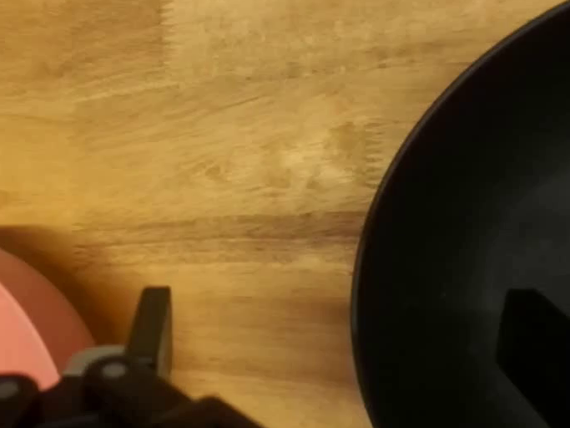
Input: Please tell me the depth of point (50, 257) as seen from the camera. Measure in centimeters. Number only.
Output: 27.6
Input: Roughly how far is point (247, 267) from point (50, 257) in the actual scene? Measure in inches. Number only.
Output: 3.8
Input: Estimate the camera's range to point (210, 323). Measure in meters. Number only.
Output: 0.257
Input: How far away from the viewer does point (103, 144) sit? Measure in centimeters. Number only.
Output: 26.5
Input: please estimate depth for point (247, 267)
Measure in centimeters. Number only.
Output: 25.2
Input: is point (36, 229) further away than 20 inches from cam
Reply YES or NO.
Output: NO
